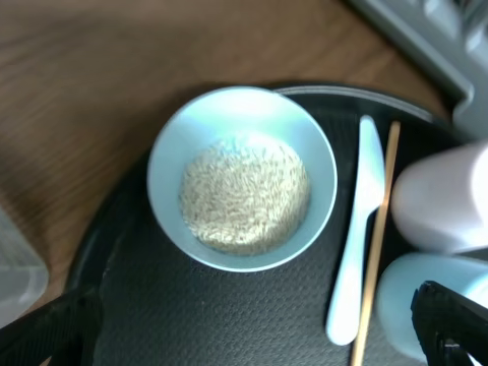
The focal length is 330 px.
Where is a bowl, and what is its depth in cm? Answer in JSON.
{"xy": [239, 110], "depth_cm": 23.6}
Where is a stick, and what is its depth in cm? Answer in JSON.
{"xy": [392, 141], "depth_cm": 26.5}
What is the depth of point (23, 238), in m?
0.24
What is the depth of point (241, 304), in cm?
23.9
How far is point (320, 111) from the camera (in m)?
0.27
